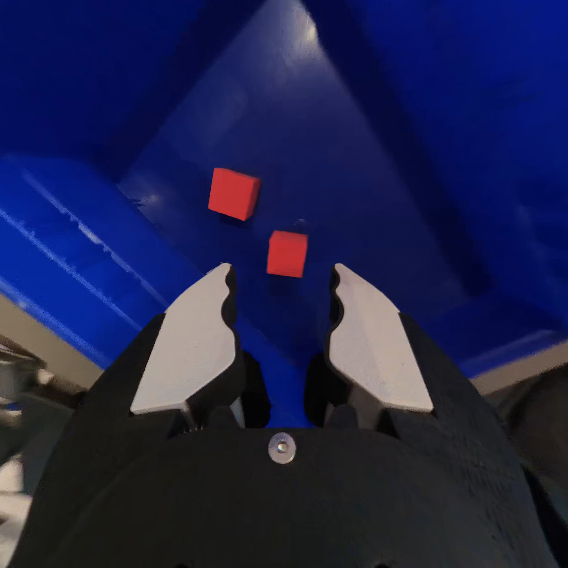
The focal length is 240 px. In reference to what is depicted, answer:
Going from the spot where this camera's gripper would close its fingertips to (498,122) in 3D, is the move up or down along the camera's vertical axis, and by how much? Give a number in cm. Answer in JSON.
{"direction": "up", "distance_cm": 5.4}

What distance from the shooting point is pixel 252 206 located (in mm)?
167

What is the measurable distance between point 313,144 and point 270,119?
3.2 centimetres

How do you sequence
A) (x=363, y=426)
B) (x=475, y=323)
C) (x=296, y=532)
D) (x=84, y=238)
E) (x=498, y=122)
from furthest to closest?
(x=475, y=323)
(x=84, y=238)
(x=498, y=122)
(x=363, y=426)
(x=296, y=532)

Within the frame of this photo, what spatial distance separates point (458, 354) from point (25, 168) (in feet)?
0.969

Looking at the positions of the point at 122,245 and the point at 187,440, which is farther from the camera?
the point at 122,245

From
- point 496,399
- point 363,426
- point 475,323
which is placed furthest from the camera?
point 496,399

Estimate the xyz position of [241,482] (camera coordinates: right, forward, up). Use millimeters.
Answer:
(-8, 45, -37)

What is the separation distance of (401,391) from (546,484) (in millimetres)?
442

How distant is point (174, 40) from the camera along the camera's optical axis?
142 mm

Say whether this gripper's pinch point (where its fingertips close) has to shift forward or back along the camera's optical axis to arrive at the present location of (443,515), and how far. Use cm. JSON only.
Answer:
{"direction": "back", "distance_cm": 10.3}

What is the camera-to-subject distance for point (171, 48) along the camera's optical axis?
0.145 meters

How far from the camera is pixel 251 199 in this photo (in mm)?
158

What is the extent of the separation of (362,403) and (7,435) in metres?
0.615

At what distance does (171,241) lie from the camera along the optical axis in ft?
0.652

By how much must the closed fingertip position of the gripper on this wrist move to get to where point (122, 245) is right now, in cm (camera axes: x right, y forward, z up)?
(-11.0, 2.0, 1.6)

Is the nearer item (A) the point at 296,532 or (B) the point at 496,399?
(A) the point at 296,532

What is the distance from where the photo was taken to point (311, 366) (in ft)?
0.771

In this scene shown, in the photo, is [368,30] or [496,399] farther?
[496,399]

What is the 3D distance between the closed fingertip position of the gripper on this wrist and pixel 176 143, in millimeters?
118

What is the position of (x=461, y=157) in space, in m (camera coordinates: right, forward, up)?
(0.093, 0.124, 0.066)

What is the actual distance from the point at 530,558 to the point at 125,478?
7.1 cm

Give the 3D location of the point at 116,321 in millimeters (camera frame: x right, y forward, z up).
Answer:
(-95, 136, -21)

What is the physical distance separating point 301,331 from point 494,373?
0.185 metres

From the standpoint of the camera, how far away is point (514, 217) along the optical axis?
119 mm

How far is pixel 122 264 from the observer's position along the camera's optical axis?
15.6cm

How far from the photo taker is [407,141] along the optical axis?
0.499 ft
